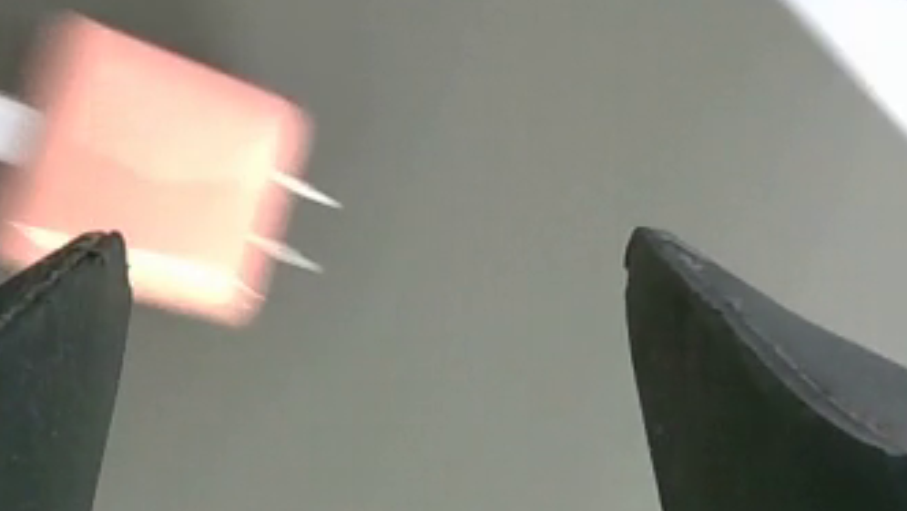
Query: What is the remaining forward travel for the fingers to reach the pink plug seen at (148, 168)?
A) 0.013 m B) 0.006 m C) 0.026 m D) 0.003 m
Result: C
Query: I need to center on the pink plug seen at (148, 168). Shift left or right?
A) left B) right
Result: A
